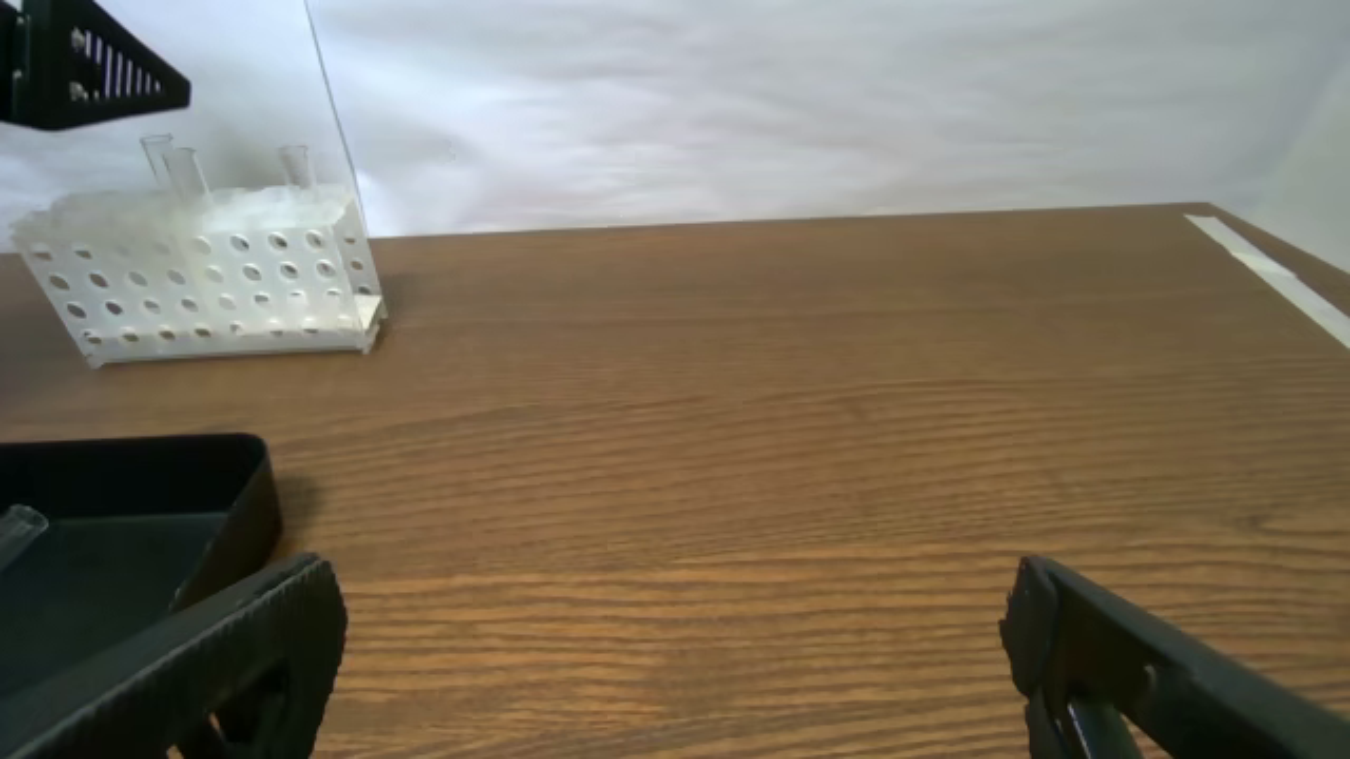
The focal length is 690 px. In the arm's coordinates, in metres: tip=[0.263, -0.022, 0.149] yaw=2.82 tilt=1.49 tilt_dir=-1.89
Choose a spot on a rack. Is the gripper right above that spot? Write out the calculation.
Rack: pixel (214, 270)
Where the gripper would land: below the image
Error right in the image ≈ -0.281 m
Error up in the image ≈ 0.309 m
Image right, in the arm's axes = (cos(yaw), sin(yaw)) = (cos(2.82), sin(2.82)) = (-0.949, 0.316)
Image up, in the arm's axes = (-sin(yaw), cos(yaw)) = (-0.316, -0.949)
Move = error right × image right + error up × image up = -0.281 × (-0.949, 0.316) + 0.309 × (-0.316, -0.949) = (0.169, -0.382) m
New position = tip + move = (0.263, -0.022) + (0.169, -0.382) = (0.432, -0.404) m
Distance to move = √(0.169² + (-0.382)²) = 0.418 m
Lined up (within 0.02 m)? 0.418 ≥ 0.02, so no
